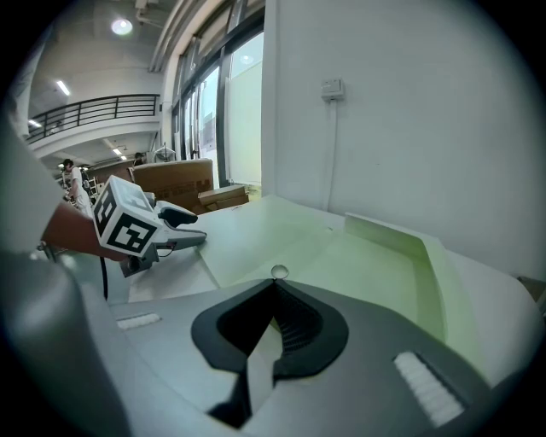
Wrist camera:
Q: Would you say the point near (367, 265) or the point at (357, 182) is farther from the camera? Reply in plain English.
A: Between the point near (367, 265) and the point at (357, 182), the more distant from the lens is the point at (357, 182).
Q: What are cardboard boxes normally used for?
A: Storage
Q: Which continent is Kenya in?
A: Kenya is in Africa.
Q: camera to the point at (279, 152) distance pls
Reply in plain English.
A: Judging by eye, the point at (279, 152) is 0.602 meters from the camera.
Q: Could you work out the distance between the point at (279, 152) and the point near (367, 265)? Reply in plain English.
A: distance from the point at (279, 152) to the point near (367, 265) is roughly 0.590 meters
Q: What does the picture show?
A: A gripper's wide-angle view of a white table with a pale green tray, another gripper with a marker cube on the left, and a large indoor space behind.
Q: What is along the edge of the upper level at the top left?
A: Railing
